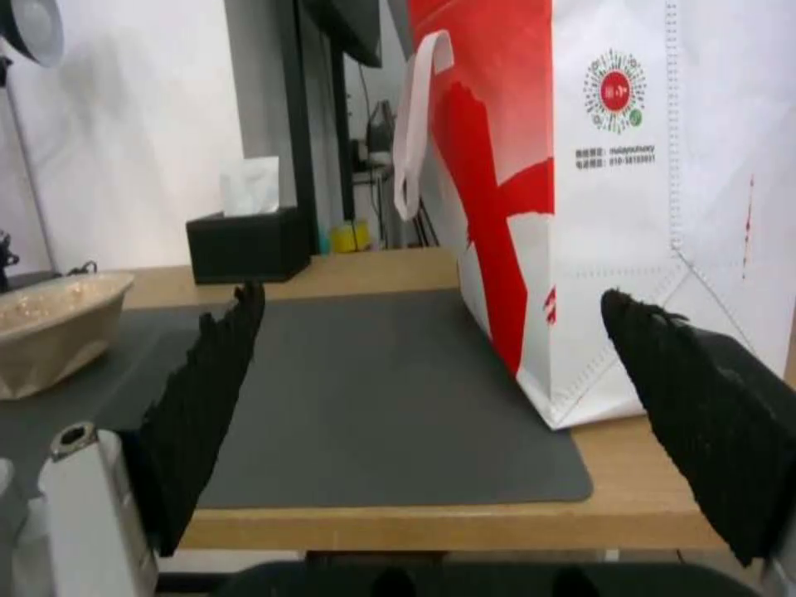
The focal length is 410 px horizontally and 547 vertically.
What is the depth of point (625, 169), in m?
0.30
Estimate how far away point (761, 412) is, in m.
0.07
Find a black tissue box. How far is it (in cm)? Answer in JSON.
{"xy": [264, 247], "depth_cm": 75.2}
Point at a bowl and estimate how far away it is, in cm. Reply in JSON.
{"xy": [59, 324], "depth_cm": 43.0}
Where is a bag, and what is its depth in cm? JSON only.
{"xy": [614, 135], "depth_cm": 29.3}
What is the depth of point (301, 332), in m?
0.56
